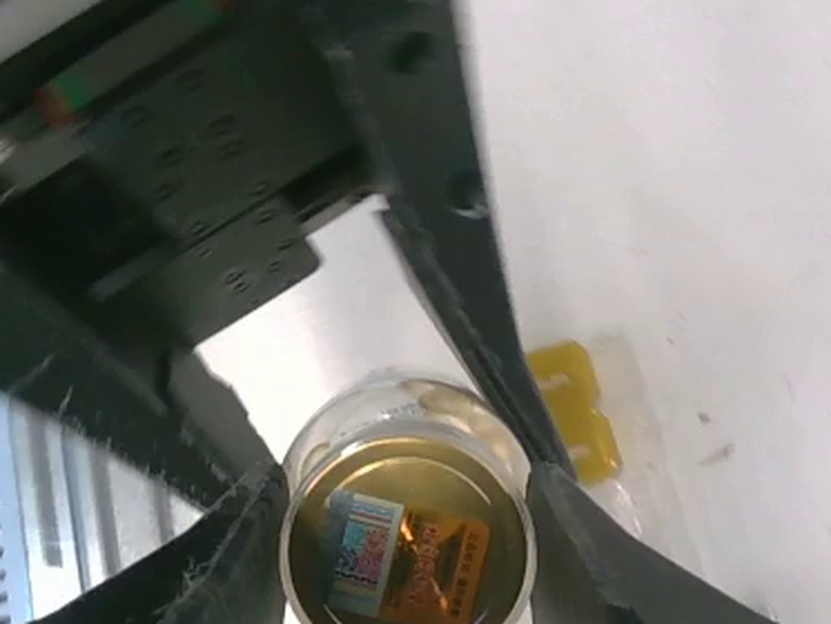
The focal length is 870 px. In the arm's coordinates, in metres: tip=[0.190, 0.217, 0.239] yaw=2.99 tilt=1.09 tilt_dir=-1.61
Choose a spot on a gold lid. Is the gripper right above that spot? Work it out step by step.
Gold lid: pixel (408, 556)
Where the gripper would land: (411, 480)
Error right in the picture ≈ 0.003 m
Error up in the picture ≈ -0.013 m
Picture right, in the arm's axes = (cos(yaw), sin(yaw)) = (cos(2.99), sin(2.99)) = (-0.989, 0.151)
Picture up, in the arm's axes = (-sin(yaw), cos(yaw)) = (-0.151, -0.989)
Move = error right × picture right + error up × picture up = 0.003 × (-0.989, 0.151) + (-0.013) × (-0.151, -0.989) = (-0.001, 0.013) m
Goal = tip + move = (0.190, 0.217) + (-0.001, 0.013) = (0.189, 0.230) m
Distance to move = √((-0.001)² + 0.013²) = 0.013 m
Lined up (within 0.02 m)? 0.013 < 0.02, so yes
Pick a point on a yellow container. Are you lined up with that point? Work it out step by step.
Yellow container: pixel (575, 408)
Where the gripper would land: (411, 480)
Error right in the picture ≈ 0.021 m
Error up in the picture ≈ 0.045 m
Picture right, in the arm's axes = (cos(yaw), sin(yaw)) = (cos(2.99), sin(2.99)) = (-0.989, 0.151)
Picture up, in the arm's axes = (-sin(yaw), cos(yaw)) = (-0.151, -0.989)
Move = error right × picture right + error up × picture up = 0.021 × (-0.989, 0.151) + 0.045 × (-0.151, -0.989) = (-0.028, -0.041) m
Goal = tip + move = (0.190, 0.217) + (-0.028, -0.041) = (0.162, 0.176) m
Distance to move = √((-0.028)² + (-0.041)²) = 0.050 m
Lined up (within 0.02 m)? 0.050 ≥ 0.02, so no
